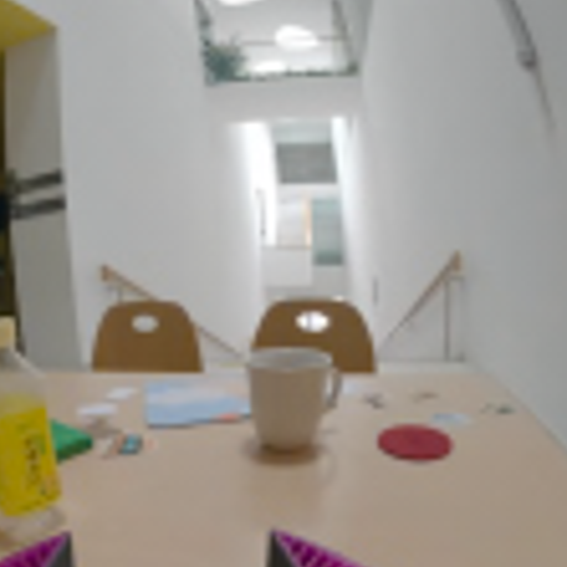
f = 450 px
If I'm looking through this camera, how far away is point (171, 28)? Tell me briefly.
In this image, the depth of point (171, 28) is roughly 6.16 m.
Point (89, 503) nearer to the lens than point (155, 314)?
yes
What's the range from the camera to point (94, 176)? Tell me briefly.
Seen from the camera, point (94, 176) lies at a depth of 3.78 m.
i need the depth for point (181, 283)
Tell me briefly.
Looking through the camera, point (181, 283) is about 5.68 m away.
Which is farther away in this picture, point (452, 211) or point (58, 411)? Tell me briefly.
Between point (452, 211) and point (58, 411), the one lying at greater depth is point (452, 211).
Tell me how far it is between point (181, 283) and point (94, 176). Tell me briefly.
Measured point to point, point (181, 283) and point (94, 176) are 2.19 m apart.
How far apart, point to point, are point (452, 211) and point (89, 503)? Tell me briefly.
The real-world distance between point (452, 211) and point (89, 503) is approximately 4.01 m.
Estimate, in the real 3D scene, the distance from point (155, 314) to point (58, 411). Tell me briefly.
Between point (155, 314) and point (58, 411), the distance is 0.77 m.
